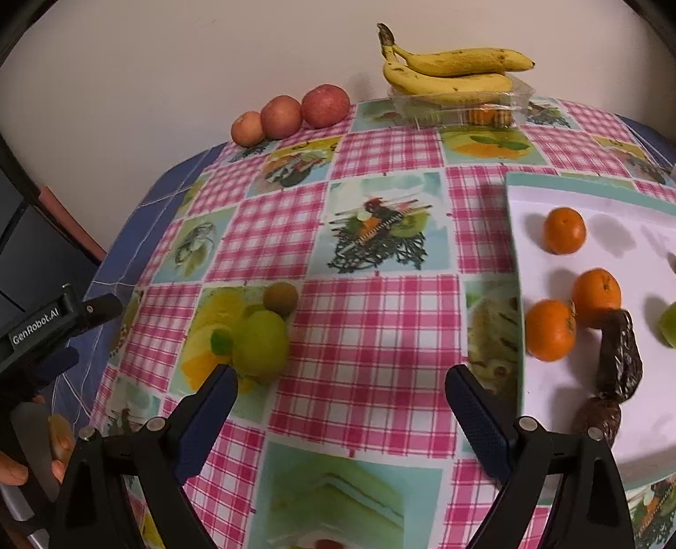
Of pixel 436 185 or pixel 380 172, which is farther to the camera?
pixel 380 172

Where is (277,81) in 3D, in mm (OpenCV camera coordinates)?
(-112, -364, 410)

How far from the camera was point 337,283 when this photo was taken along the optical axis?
211mm

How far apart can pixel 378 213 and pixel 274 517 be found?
0.834 feet

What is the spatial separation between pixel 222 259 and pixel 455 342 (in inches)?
9.50

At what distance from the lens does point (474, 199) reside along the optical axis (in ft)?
0.699

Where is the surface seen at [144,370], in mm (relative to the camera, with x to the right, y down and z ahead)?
(-208, 100, 226)

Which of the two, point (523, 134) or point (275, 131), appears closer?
point (523, 134)

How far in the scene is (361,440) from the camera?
0.139 meters

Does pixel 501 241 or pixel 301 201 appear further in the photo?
pixel 301 201

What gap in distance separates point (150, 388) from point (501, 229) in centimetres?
35.6

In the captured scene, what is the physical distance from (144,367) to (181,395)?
79 mm

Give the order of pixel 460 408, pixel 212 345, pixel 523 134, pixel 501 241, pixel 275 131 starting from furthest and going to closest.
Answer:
pixel 275 131
pixel 523 134
pixel 212 345
pixel 501 241
pixel 460 408

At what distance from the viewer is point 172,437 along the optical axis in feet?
0.190

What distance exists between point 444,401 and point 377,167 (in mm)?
232

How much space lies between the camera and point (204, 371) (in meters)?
0.202

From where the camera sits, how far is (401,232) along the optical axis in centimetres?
22.0

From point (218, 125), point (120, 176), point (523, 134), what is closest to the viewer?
point (523, 134)

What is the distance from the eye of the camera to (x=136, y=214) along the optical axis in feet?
1.715

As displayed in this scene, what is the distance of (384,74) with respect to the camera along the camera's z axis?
0.865 ft

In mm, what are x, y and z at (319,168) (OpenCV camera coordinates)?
(-22, -127, 308)

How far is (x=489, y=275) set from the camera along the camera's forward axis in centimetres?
17.3

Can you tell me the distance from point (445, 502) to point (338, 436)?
0.255ft
